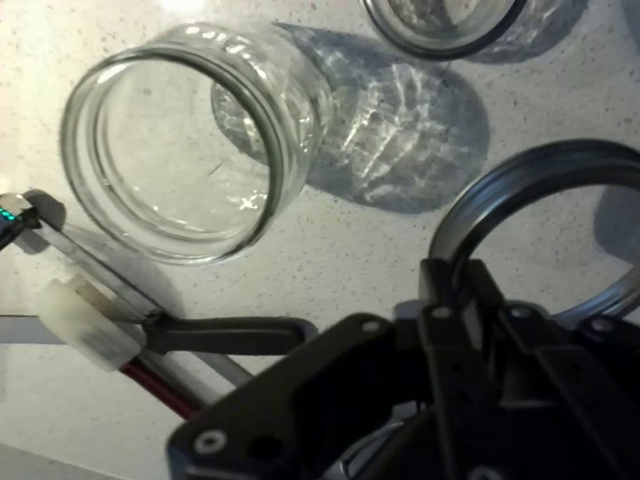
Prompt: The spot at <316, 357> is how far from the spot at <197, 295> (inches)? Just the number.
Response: 12.4

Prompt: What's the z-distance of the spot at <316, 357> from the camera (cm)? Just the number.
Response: 10.8

